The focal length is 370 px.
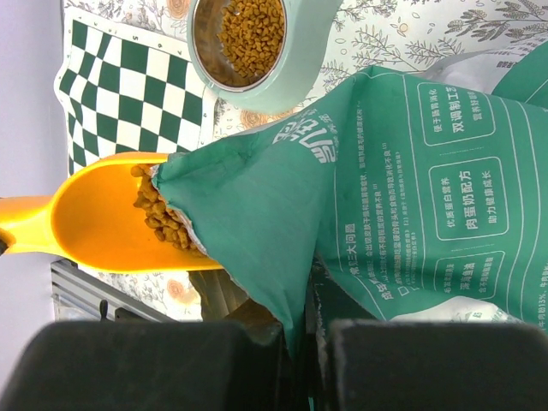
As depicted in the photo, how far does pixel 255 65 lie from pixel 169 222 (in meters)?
0.273

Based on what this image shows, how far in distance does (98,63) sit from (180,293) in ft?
1.184

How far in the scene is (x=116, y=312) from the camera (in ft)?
2.210

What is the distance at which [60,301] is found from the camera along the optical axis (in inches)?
31.52

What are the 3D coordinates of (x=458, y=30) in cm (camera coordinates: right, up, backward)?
(16.4, 15.5, -31.5)

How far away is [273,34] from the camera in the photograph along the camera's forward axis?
38.7 centimetres

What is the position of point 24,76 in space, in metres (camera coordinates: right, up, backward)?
(-0.423, 0.219, -0.666)

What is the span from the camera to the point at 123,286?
66.8 cm

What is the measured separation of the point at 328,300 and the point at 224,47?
0.395 m

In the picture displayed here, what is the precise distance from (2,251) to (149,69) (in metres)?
0.412

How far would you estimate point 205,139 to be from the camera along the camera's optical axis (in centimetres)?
49.4

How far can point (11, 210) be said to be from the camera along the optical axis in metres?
0.173

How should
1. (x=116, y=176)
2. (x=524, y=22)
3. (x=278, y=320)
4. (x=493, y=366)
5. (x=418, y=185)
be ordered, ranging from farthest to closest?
1. (x=524, y=22)
2. (x=116, y=176)
3. (x=418, y=185)
4. (x=278, y=320)
5. (x=493, y=366)

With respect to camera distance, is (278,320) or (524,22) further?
(524,22)

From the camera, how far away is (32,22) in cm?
65.7

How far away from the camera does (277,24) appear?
0.381 metres

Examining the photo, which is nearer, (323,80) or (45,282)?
(323,80)
